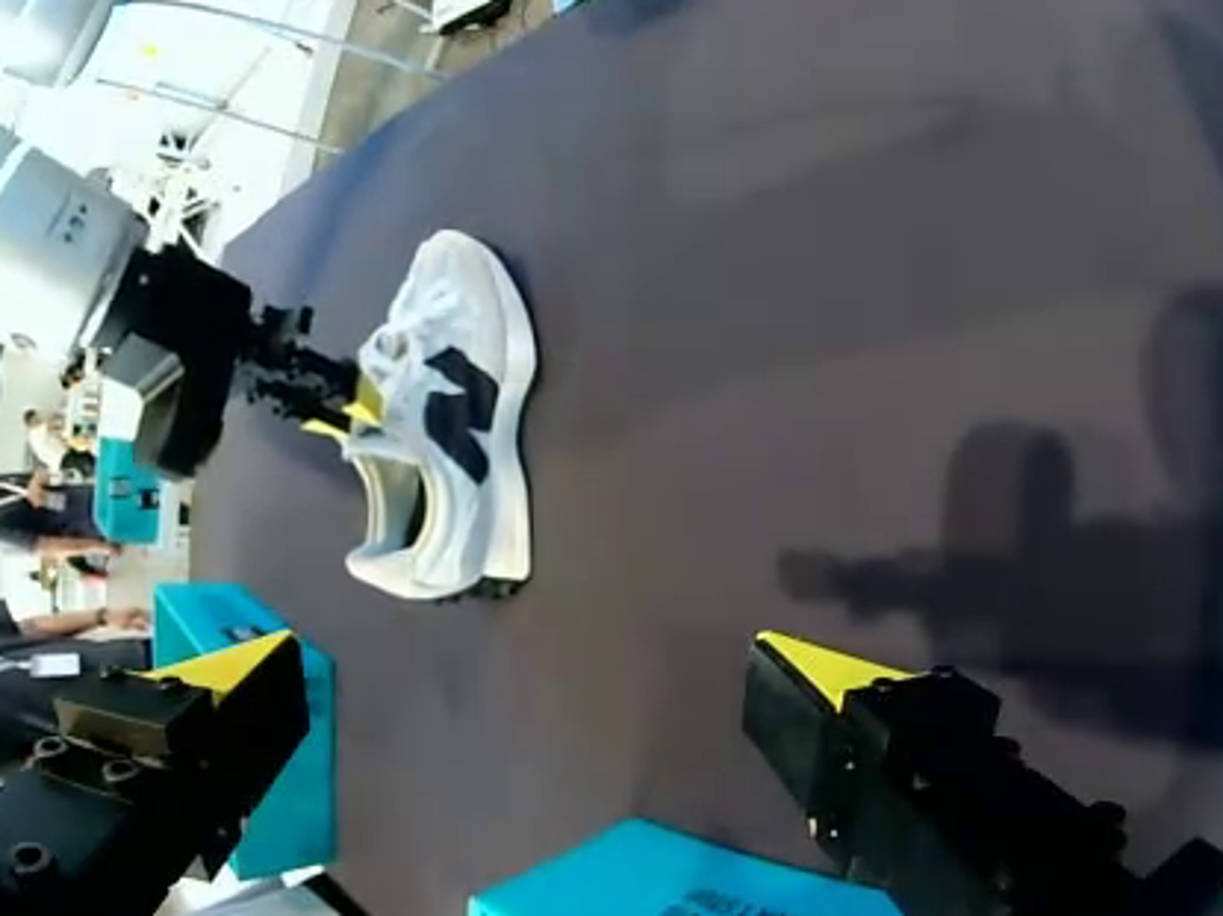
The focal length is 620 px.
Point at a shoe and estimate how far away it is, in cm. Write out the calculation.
Pixel: (452, 363)
Endpoints: (433, 600), (444, 235)
Size in the image = √((444 − 433)² + (600 − 235)²) = 365 px
Physical size ≈ 27.2 cm
Depth = focal length × physical size / size in the image = 620 × 27.2 / 365 = 46.2 cm
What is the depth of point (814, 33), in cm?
32.3
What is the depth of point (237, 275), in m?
1.066
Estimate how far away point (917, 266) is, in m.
0.276
